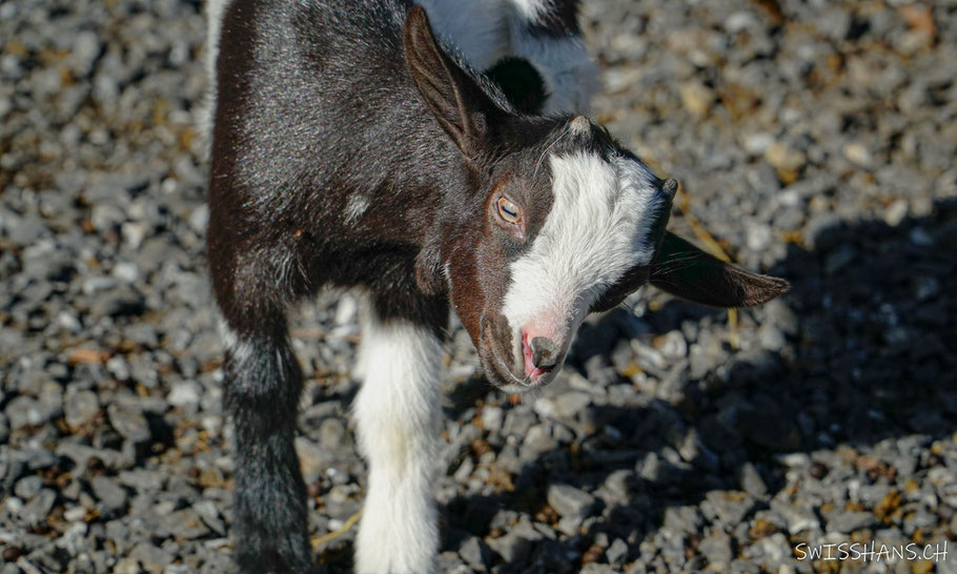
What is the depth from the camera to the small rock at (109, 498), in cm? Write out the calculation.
Edges: (99, 475), (114, 515)
Actual size parallel to the image plane ≈ 16.7 cm
Apparent size = √((114 − 99)² + (515 − 475)²) = 43 px
Focal length ≈ 1130 px
Depth = focal length × actual size / apparent size = 1130 × 16.7 / 43 = 438.9 cm
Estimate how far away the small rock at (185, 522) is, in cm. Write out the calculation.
Edges: (167, 529), (209, 529)
Actual size parallel to the image plane ≈ 16.1 cm
Apparent size = 209 − 167 = 42 px
Depth = focal length × actual size / apparent size = 1130 × 16.1 / 42 = 433.2 cm
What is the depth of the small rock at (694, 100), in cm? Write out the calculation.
Edges: (681, 84), (708, 111)
Actual size parallel to the image plane ≈ 22.7 cm
Apparent size = √((708 − 681)² + (111 − 84)²) = 38 px
Depth = focal length × actual size / apparent size = 1130 × 22.7 / 38 = 675.0 cm
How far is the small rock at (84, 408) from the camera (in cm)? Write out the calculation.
Edges: (72, 387), (72, 429)
Actual size parallel to the image plane ≈ 17.8 cm
Apparent size = 429 − 387 = 42 px
Depth = focal length × actual size / apparent size = 1130 × 17.8 / 42 = 478.9 cm
